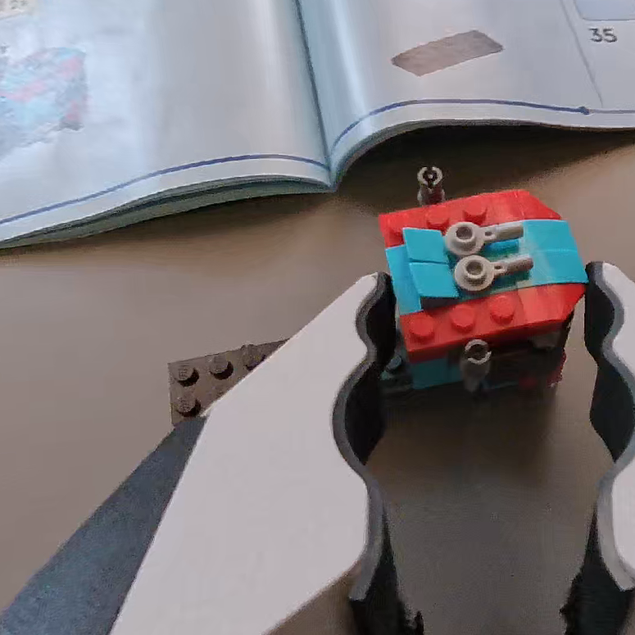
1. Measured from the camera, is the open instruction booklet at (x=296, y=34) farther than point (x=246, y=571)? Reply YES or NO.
YES
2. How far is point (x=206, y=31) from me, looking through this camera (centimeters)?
22.5 centimeters
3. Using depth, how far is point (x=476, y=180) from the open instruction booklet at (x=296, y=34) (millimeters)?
78 millimeters
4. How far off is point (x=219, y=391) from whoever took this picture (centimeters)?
16.9 centimeters
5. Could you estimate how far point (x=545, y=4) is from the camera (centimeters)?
20.9 centimeters
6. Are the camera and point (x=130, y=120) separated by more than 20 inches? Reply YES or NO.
NO
